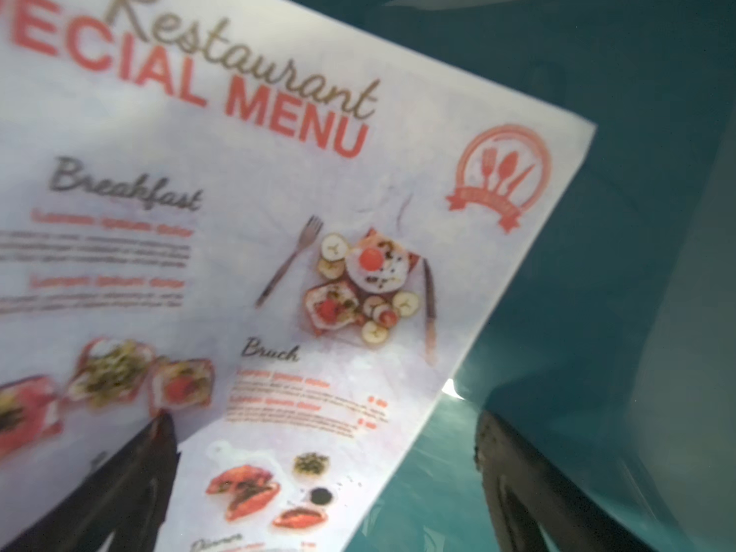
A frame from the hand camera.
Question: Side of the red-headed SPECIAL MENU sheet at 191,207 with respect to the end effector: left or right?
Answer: From what I can see, left.

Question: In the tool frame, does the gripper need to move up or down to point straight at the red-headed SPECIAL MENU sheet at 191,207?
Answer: The gripper should go up.

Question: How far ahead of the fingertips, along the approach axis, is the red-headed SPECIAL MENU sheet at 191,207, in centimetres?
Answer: About 1.6 cm.

